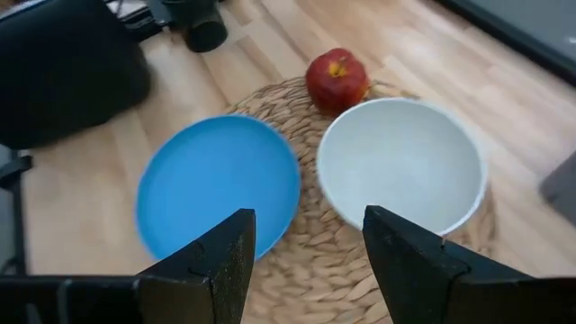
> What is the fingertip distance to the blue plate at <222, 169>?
about 27.6cm
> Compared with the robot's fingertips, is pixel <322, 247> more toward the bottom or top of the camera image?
bottom
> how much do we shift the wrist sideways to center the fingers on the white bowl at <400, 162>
right 11.9cm
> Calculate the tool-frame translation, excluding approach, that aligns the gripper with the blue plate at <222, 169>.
left 9.0cm, down 8.1cm
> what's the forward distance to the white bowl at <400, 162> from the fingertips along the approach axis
about 20.9cm
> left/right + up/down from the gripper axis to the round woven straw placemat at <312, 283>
right 1.8cm, down 16.5cm
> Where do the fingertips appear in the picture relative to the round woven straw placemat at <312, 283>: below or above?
above
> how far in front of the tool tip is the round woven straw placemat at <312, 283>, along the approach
about 14.2cm
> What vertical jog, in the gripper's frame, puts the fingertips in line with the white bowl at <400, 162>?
down 5.7cm
